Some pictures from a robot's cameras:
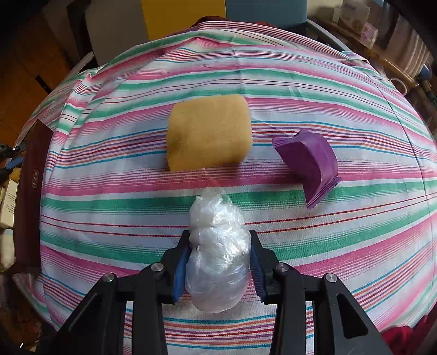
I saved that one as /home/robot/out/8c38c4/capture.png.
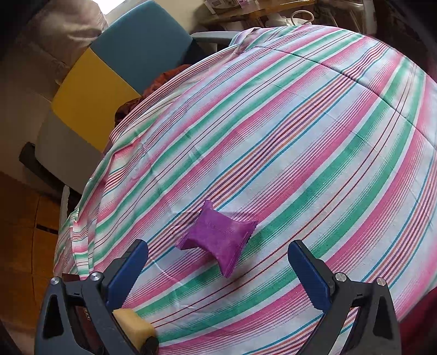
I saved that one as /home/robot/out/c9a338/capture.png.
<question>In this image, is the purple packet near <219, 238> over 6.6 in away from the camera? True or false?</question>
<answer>false</answer>
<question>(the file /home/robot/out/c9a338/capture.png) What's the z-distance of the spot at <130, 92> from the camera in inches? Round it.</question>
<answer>approximately 24 in</answer>
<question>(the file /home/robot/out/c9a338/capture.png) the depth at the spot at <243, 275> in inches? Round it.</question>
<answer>approximately 5 in</answer>
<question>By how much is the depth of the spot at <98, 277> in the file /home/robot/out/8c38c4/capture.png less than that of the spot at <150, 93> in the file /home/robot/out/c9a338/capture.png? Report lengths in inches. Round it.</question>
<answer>11 in</answer>
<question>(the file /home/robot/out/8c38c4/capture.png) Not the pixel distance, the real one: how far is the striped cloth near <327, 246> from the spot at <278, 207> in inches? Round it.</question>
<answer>approximately 2 in</answer>
